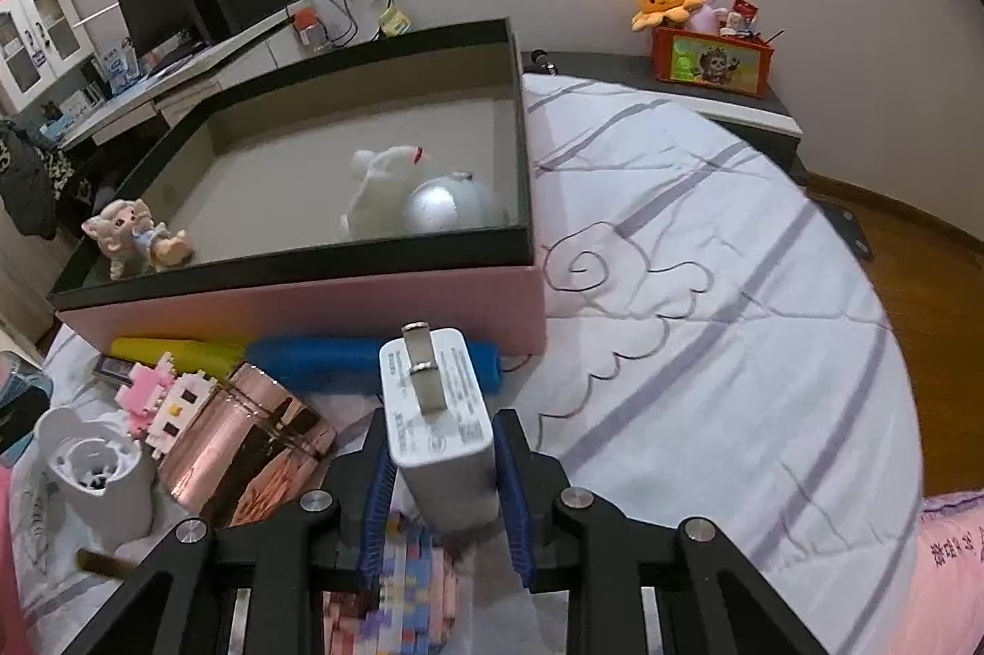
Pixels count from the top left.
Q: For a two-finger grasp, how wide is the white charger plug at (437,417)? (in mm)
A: 23 mm.
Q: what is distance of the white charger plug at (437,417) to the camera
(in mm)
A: 95 mm.
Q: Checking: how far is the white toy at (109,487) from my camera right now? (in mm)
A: 109 mm.
